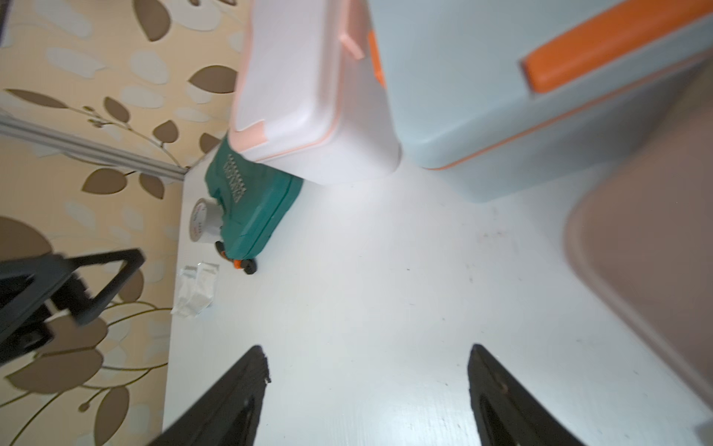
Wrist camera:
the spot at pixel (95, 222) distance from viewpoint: 67 centimetres
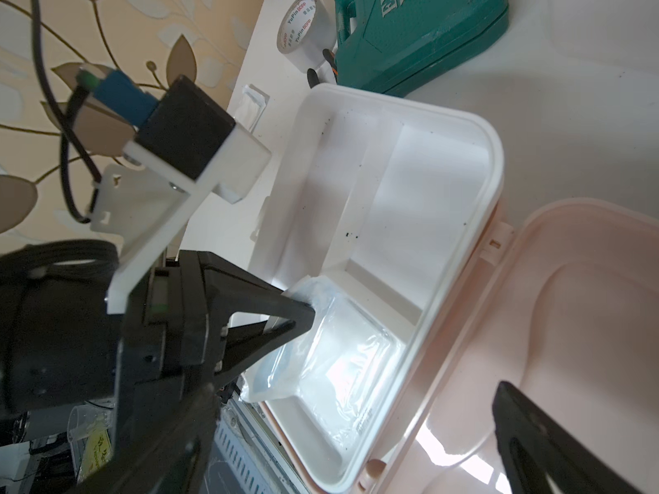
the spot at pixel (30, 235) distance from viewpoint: 56 centimetres
